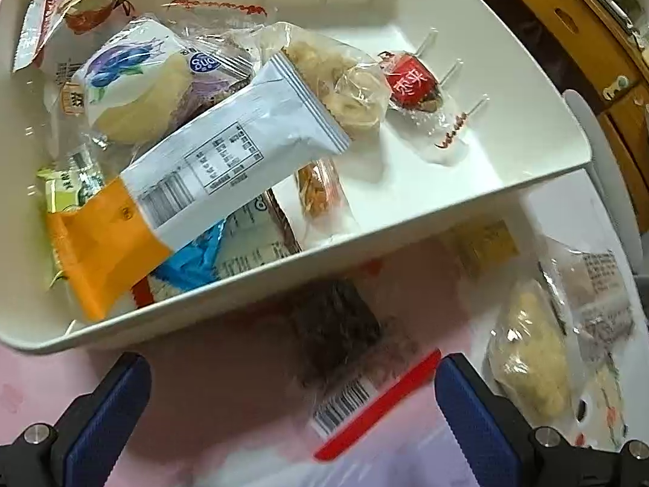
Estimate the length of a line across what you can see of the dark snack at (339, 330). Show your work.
Physical span ≈ 4.1 cm
Edge pixels: (297, 339), (378, 322)
Span in pixels = sqrt((378 - 297)^2 + (339 - 322)^2) = 83 px
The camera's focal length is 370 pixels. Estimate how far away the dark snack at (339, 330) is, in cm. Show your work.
Depth = focal length * physical span / span in pixels = 370 * 4.1 / 83 = 18.3 cm
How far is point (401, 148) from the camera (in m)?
0.237
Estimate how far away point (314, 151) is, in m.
0.137
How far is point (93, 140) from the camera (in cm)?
16.5
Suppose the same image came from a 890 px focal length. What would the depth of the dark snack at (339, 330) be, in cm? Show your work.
Depth = focal length * physical span / span in pixels = 890 * 4.1 / 83 = 44.0 cm
